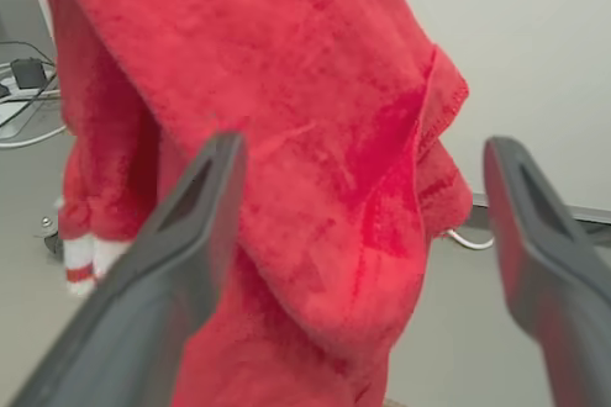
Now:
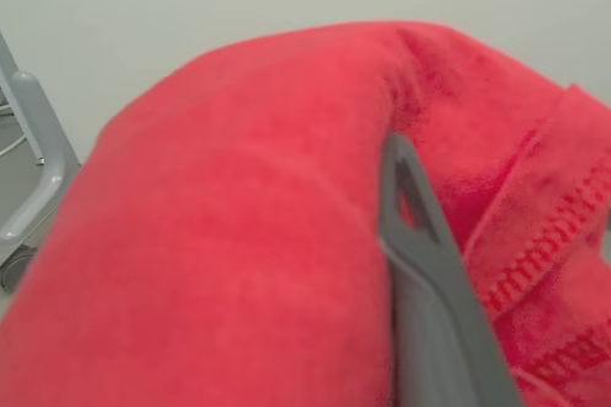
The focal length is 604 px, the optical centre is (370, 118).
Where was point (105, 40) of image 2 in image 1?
hidden
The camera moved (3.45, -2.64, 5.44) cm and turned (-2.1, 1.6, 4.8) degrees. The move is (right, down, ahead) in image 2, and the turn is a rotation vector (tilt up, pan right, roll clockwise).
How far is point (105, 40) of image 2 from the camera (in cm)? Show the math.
In image 1: hidden, so can't triangulate
Depth ≈ 77.1 cm
